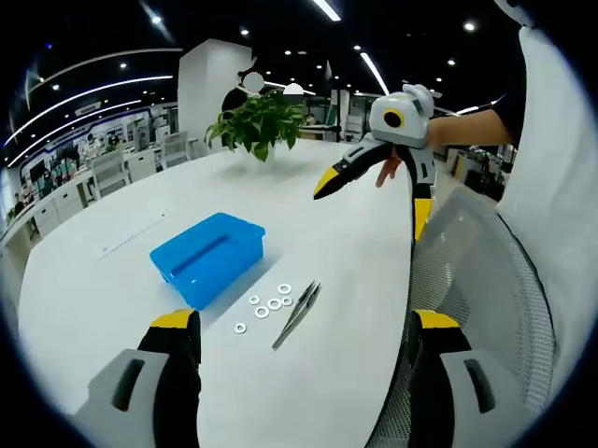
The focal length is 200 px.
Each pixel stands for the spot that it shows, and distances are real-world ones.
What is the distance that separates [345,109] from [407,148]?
600.9 cm

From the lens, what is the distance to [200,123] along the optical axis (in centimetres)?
263.7

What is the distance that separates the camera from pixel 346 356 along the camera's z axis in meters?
0.185

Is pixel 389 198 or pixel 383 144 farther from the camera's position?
pixel 389 198

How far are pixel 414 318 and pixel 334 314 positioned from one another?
16.5cm

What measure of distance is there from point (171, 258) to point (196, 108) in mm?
3415

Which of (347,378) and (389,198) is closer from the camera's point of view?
(347,378)

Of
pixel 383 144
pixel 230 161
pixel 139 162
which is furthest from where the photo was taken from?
pixel 139 162

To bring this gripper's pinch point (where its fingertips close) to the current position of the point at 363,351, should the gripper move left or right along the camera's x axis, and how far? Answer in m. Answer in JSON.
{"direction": "right", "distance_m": 0.067}

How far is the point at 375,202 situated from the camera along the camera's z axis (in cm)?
56.2

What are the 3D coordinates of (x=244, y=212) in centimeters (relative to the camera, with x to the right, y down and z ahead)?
(-14.6, -3.0, 47.4)

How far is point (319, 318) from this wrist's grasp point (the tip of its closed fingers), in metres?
0.134

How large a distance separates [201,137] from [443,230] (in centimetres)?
344.4

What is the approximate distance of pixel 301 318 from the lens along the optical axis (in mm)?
232

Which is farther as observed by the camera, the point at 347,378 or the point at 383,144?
the point at 383,144

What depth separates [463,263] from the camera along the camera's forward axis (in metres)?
0.237

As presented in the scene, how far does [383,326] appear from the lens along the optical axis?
8.58 inches

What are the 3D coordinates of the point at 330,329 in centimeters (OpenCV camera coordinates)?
(3.3, 13.1, 21.8)

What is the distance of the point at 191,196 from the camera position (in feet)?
1.823

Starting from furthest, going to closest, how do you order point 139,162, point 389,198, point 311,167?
point 139,162 > point 311,167 > point 389,198

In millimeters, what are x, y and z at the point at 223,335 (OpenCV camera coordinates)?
(-97, 136, 199)

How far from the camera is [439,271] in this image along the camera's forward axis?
28.4 cm

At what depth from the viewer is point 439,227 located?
0.335 meters

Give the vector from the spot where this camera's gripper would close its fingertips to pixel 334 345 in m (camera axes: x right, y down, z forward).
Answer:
(0.032, 0.084, 0.082)

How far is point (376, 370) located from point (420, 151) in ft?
0.892

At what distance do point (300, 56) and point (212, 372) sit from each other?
5.003 metres

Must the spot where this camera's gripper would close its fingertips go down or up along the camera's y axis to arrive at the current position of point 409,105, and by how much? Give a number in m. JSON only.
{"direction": "up", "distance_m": 0.197}
